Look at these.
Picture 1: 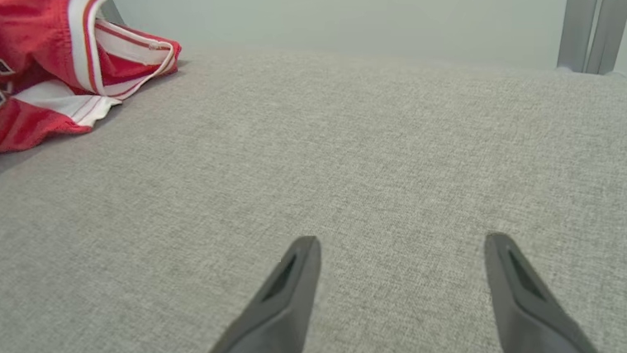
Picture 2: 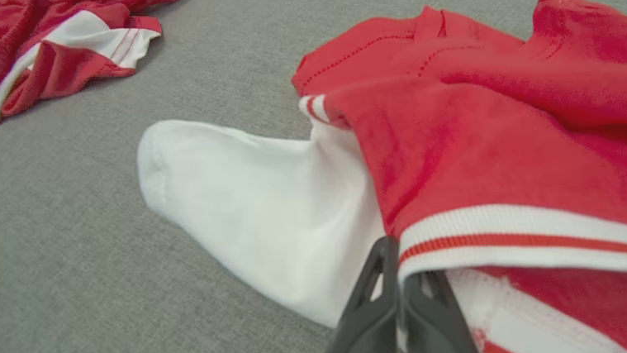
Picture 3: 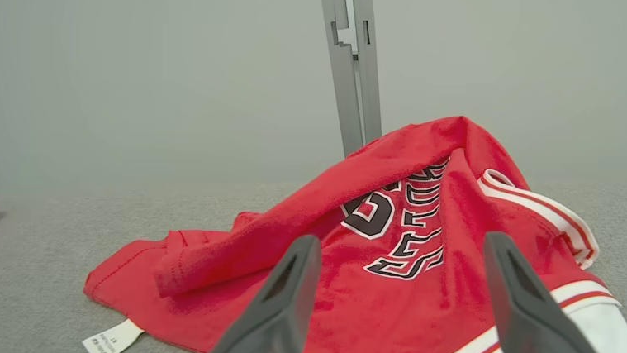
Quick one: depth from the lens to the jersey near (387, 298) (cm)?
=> 26.0 centimetres
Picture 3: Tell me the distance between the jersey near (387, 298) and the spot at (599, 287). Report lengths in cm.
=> 13.7 centimetres
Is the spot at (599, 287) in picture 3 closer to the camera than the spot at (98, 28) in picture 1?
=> yes
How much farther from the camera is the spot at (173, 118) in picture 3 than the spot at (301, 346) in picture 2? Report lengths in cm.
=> 69.7 centimetres
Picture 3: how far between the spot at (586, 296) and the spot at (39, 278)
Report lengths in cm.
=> 42.3 centimetres
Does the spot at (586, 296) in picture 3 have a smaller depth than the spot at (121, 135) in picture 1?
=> yes
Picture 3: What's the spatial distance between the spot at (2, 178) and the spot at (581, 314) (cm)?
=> 118.5 centimetres
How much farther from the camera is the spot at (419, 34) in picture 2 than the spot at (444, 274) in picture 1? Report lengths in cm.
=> 5.6 centimetres
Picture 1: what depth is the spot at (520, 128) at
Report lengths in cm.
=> 21.6 centimetres
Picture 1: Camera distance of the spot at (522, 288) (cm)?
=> 8.1 centimetres
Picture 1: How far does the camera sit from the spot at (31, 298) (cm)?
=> 20.5 centimetres
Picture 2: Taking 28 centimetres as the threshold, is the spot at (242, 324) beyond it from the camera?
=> no
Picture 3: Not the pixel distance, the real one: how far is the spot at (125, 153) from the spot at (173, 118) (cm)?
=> 14.9 centimetres
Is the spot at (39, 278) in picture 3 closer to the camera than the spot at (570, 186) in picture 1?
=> no
